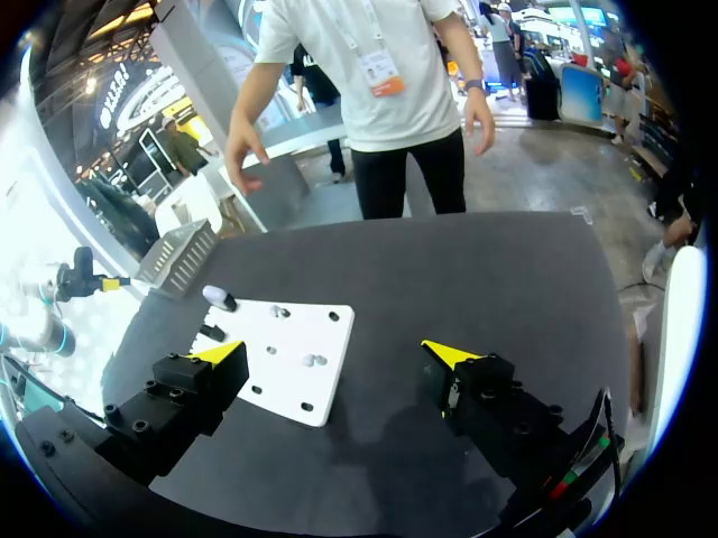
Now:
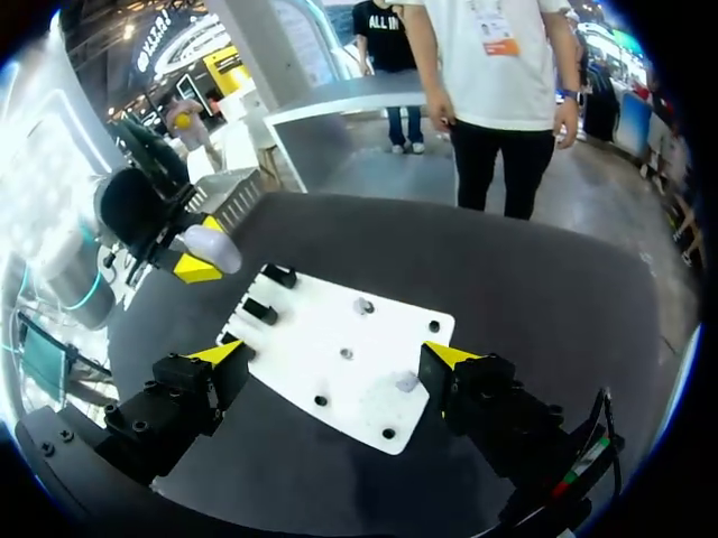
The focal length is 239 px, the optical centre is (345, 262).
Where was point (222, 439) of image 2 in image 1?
[195, 441]
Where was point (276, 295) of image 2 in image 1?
[225, 318]
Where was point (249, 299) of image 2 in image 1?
[204, 326]
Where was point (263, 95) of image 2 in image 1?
[220, 144]
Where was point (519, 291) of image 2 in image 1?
[415, 279]
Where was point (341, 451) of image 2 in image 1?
[276, 432]
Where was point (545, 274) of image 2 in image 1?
[443, 257]
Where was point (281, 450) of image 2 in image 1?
[234, 439]
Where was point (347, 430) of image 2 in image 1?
[277, 414]
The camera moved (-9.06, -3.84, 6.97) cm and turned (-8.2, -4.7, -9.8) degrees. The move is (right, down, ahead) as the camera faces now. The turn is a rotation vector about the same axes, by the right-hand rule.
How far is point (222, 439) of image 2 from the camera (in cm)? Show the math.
Same point in image 1: (195, 441)
Lens distortion: too large to triangulate
Depth by eye ≈ 22.1 cm
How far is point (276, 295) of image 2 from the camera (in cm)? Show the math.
Same point in image 1: (225, 318)
Lens distortion: too large to triangulate
Depth by eye ≈ 33.5 cm
